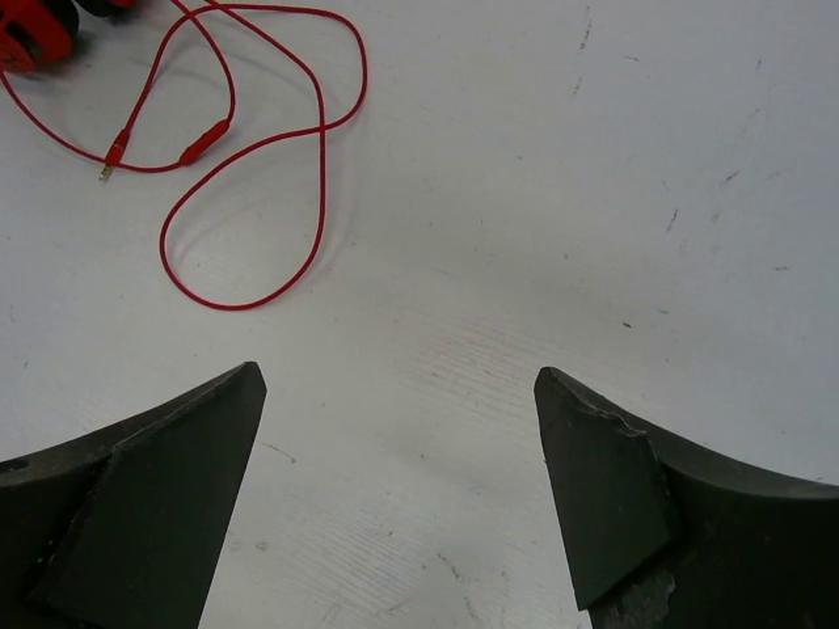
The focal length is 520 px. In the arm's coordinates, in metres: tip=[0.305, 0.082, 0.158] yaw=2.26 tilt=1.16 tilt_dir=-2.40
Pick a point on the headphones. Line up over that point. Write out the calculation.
Headphones: at (39, 29)
Going straight down, the gripper lands at: (434, 420)
Error right in the picture ≈ -0.256 m
Error up in the picture ≈ 0.247 m
Picture right, in the arm's axes = (cos(yaw), sin(yaw)) = (cos(2.26), sin(2.26)) = (-0.636, 0.772)
Picture up, in the arm's axes = (-sin(yaw), cos(yaw)) = (-0.772, -0.636)
Move = error right × picture right + error up × picture up = -0.256 × (-0.636, 0.772) + 0.247 × (-0.772, -0.636) = (-0.028, -0.355) m
Target = tip + move = (0.305, 0.082) + (-0.028, -0.355) = (0.277, -0.273) m
Length of the move = √((-0.028)² + (-0.355)²) = 0.356 m
Lined up before moving (within 0.02 m)? 0.356 ≥ 0.02, so no
